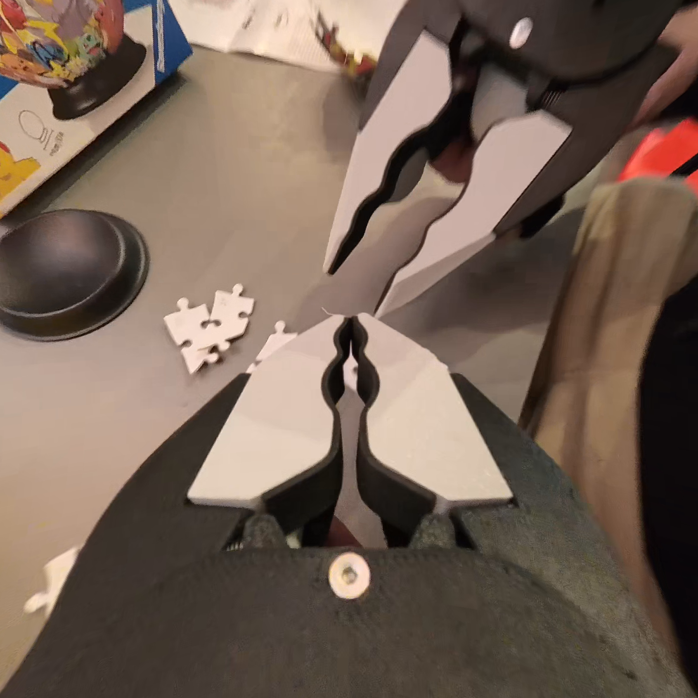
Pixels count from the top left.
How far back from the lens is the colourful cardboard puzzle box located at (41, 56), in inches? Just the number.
7.5
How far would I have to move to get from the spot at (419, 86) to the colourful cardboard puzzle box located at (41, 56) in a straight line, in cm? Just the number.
22.2
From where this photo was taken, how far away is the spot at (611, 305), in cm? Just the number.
22.0
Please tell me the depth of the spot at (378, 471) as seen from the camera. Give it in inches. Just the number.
2.7
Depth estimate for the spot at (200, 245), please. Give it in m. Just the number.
0.216
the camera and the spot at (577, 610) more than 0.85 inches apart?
yes
